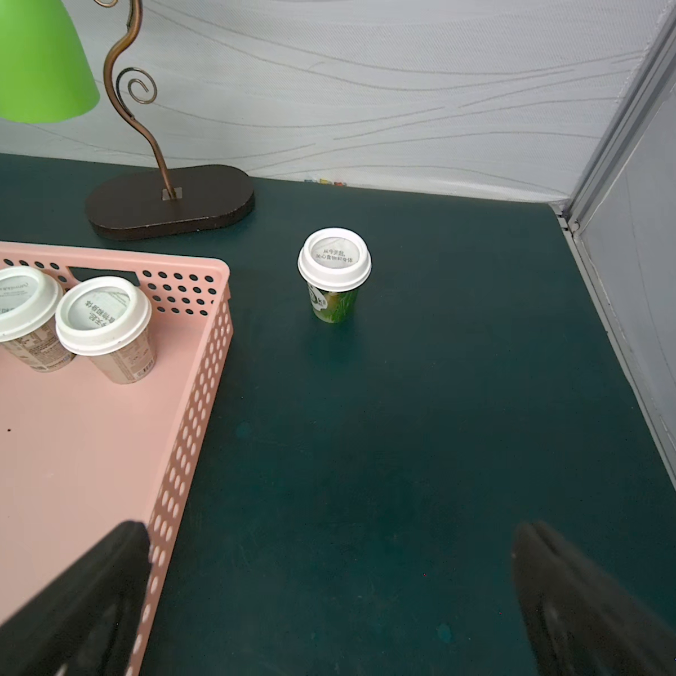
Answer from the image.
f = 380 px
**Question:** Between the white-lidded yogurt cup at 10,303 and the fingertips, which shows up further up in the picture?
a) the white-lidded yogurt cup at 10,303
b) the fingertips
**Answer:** a

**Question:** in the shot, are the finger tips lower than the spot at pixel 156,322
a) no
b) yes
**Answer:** b

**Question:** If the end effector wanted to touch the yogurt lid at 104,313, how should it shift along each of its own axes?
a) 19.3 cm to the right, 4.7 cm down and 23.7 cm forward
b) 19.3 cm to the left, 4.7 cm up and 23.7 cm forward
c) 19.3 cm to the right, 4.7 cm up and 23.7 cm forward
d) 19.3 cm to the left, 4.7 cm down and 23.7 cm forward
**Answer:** d

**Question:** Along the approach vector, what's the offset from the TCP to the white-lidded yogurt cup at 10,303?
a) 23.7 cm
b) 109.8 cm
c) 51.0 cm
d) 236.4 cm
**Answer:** a

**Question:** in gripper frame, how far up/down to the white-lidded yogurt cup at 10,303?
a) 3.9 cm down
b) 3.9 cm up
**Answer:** a

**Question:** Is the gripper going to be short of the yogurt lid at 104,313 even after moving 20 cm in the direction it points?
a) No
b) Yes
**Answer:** b

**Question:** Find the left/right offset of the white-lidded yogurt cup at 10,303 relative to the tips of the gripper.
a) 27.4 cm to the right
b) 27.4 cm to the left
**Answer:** b

